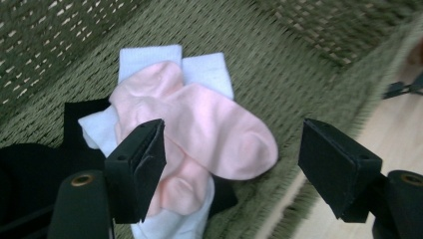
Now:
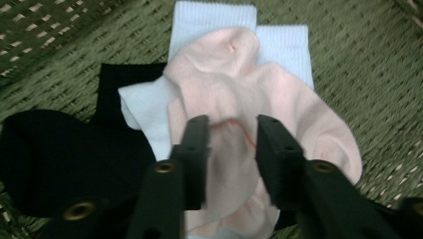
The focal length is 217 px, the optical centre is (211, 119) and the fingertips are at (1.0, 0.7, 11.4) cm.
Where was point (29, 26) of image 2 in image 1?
[6, 83]
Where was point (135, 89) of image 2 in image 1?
[90, 117]
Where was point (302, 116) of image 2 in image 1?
[224, 119]
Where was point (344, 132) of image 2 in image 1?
[262, 128]
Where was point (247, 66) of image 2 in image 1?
[171, 88]
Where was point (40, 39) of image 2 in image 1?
[15, 91]
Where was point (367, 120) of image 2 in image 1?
[282, 116]
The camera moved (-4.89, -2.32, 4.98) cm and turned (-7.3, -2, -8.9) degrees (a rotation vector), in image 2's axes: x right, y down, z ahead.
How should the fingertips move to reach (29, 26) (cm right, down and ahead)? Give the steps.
Match in image 1: (6, 83)
Lens distortion: small
Without the rotation = (6, 83) rotated by (7.3, 2, 8.9) degrees = (22, 24)
Parallax in x = 22 - 29 = -7 px, too small to triangulate
Depth by eye ≈ 15.5 cm
Right of the camera = (x - centre x) × depth / focal length = (29 - 211) × 15.5 / 217 = -13.0 cm
Down from the camera = (y - centre y) × depth / focal length = (26 - 119) × 15.5 / 217 = -6.6 cm
From the fingertips = (right, down, depth) - fingertips = (-13.0, -6.6, 15.5) - (1.0, 0.7, 11.4) = (-14.0, -7.3, 4.1) cm
Would the fingertips close on that exact spot? no
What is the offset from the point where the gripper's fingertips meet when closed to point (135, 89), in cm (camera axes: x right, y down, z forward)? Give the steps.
Match in image 1: (90, 117)
Lens distortion: small
Without the rotation = (90, 117) rotated by (7.3, 2, 8.9) degrees = (102, 71)
Parallax in x = 102 - 135 = -33 px
Pixels from centre = 102 - 211 = -109 px
Depth = (focal length × move right - pixels from centre × move ahead) / parallax = (217 × (-4.89) - (-109) × 4.98) / (-33) = (-1061.13 - (-542.82)) / (-33) = -518.31 / (-33) = 15.7 cm
Right of the camera = (x - centre x) × depth / focal length = (135 - 211) × 15.7 / 217 = -5.5 cm
Down from the camera = (y - centre y) × depth / focal length = (89 - 119) × 15.7 / 217 = -2.2 cm
From the fingertips = (right, down, depth) - fingertips = (-5.5, -2.2, 15.7) - (1.0, 0.7, 11.4) = (-6.5, -2.9, 4.3) cm
Would the fingertips close on that exact spot? no
